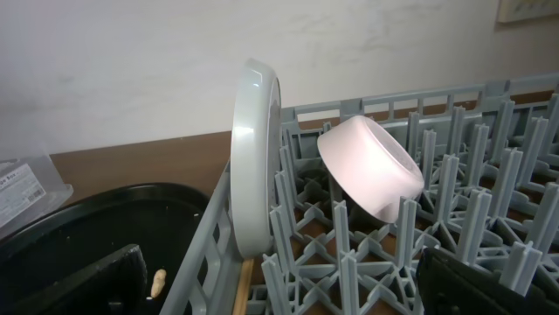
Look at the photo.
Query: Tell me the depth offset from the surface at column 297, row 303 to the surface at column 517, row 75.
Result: The distance from the camera to the surface at column 517, row 75 exceeds that to the surface at column 297, row 303 by 0.303 m.
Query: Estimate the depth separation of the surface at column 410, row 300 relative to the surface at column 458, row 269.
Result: The range offset of the surface at column 410, row 300 beyond the surface at column 458, row 269 is 0.154 m.
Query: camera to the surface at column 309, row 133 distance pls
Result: The surface at column 309, row 133 appears at a camera distance of 0.430 m.
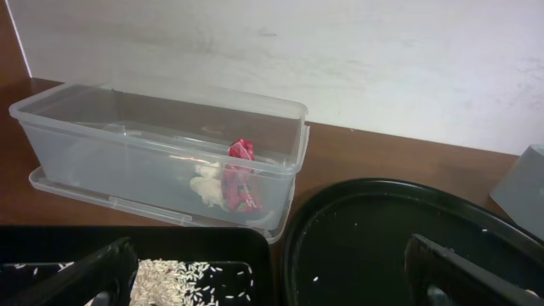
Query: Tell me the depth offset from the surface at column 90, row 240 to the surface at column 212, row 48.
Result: The distance from the camera to the surface at column 212, row 48 exceeds that to the surface at column 90, row 240 by 0.320 m.
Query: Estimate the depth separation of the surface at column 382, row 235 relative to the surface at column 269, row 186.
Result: The range offset of the surface at column 382, row 235 beyond the surface at column 269, row 186 is 0.075 m.
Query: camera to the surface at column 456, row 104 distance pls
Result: The surface at column 456, row 104 appears at a camera distance of 0.593 m.
